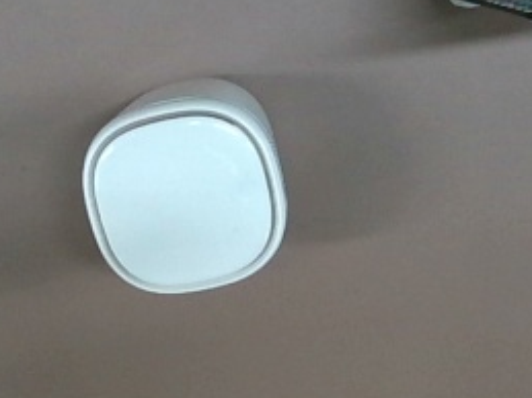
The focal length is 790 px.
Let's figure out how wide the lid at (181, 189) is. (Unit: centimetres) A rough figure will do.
13 centimetres

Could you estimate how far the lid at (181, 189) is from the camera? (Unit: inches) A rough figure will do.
21 inches

